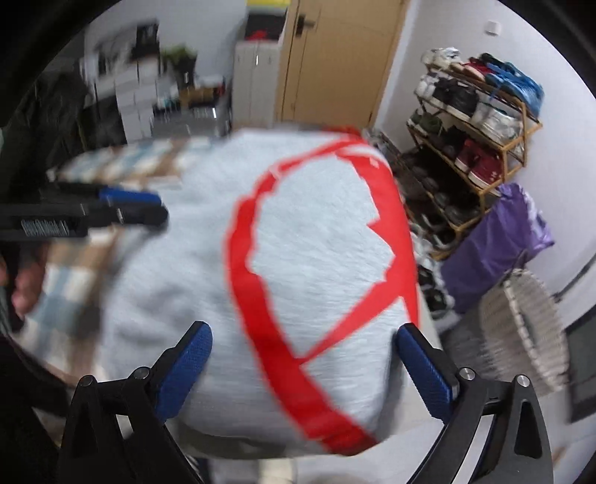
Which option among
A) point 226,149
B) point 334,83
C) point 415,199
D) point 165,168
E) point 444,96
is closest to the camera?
point 226,149

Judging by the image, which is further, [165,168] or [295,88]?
[295,88]

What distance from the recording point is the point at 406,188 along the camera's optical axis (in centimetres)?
109.2

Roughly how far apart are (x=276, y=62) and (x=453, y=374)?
140.8cm

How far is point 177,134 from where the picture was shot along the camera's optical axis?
103.9 centimetres

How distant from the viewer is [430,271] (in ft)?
2.524

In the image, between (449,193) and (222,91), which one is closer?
(449,193)

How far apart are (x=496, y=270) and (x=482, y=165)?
1.193 feet

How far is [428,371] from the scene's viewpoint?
0.079 m

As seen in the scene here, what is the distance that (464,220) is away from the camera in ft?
2.284

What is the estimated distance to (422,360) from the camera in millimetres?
88

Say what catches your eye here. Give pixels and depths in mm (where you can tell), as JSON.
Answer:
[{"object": "tan wooden door", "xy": [335, 60]}, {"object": "bamboo-framed shoe rack", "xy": [481, 127], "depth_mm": 523}, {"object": "white woven basket", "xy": [522, 328]}, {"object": "purple bag", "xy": [495, 246], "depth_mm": 527}]

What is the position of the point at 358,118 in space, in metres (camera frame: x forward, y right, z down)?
(1.656, 0.472, -1.178)

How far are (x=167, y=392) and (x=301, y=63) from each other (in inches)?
75.22

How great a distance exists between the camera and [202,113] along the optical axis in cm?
97.5

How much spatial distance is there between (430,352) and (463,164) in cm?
86.1

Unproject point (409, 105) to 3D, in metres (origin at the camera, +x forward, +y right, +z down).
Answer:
(1.253, 0.762, -1.092)

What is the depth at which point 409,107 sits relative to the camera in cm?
125.2
